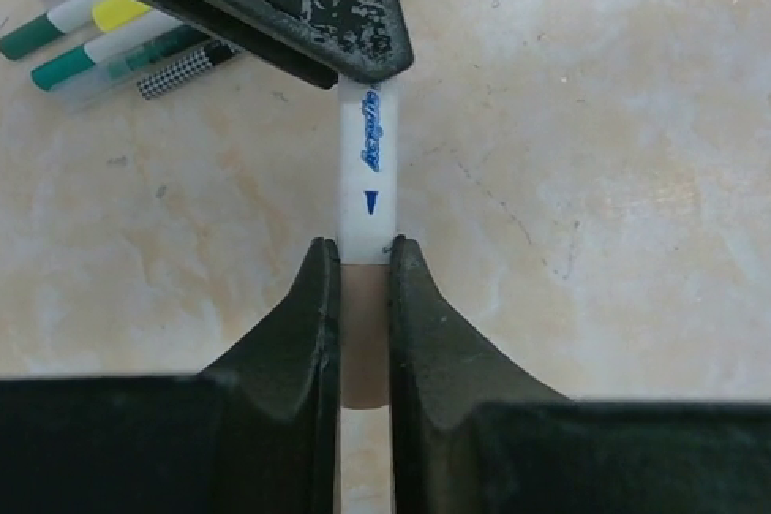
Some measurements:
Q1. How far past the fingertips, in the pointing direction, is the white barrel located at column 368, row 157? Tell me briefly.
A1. Looks like 1.2 cm.

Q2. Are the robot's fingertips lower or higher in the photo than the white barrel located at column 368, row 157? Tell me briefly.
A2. In the photo, the robot's fingertips appear lower than the white barrel located at column 368, row 157.

